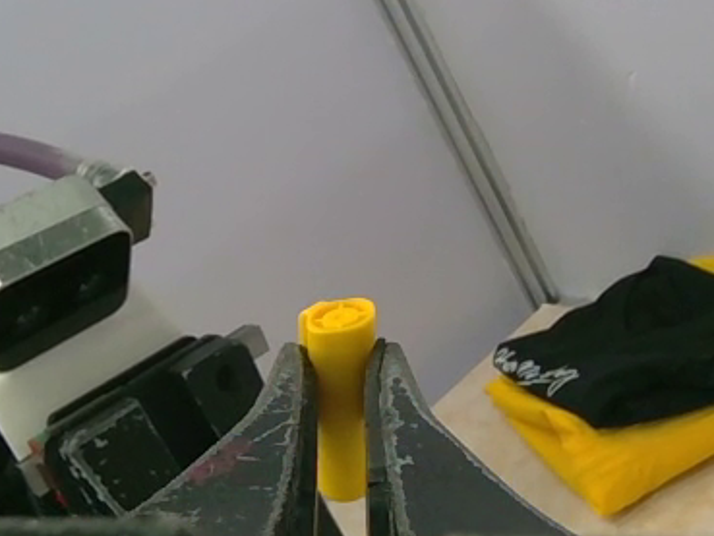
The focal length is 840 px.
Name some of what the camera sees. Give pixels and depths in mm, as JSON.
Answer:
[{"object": "orange-yellow cap", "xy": [339, 391], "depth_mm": 117}]

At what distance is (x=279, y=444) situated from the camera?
0.098 metres

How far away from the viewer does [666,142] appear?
798 millimetres

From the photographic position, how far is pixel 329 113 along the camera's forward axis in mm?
938

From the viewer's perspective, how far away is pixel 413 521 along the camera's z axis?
0.075 metres

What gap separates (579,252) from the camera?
994 millimetres

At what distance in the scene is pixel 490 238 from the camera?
41.44 inches

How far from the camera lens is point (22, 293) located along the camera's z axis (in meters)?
0.205

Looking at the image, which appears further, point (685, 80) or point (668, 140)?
point (668, 140)

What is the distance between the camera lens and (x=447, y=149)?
1014mm

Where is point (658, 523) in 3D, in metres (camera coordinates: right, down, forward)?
(0.230, 0.195, 0.636)

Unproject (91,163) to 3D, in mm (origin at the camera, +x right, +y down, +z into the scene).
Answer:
(-73, -29, 232)

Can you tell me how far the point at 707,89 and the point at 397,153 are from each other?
365 mm

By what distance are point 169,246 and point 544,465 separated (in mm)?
424

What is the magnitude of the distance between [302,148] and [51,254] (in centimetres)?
72.8

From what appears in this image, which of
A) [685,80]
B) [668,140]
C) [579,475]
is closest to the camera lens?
[579,475]

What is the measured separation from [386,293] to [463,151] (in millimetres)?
197

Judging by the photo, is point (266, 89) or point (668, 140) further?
point (266, 89)
